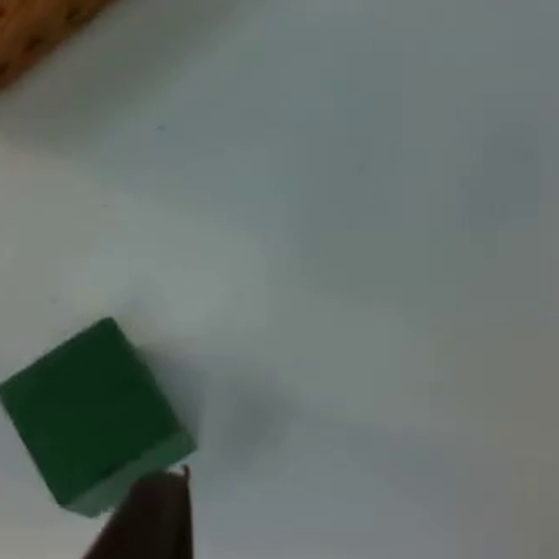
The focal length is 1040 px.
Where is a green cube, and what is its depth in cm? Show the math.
Location: (91, 414)
Edge pixels: (34, 459), (154, 383)
Span in the image = √((154 - 34)² + (459 - 383)²) = 142 px
Actual span ≈ 4.8 cm
Distance = focal length × actual span / span in the image = 1040 × 4.8 / 142 = 35.2 cm
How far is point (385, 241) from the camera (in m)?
0.423
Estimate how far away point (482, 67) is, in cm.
44.5
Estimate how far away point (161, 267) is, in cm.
42.7
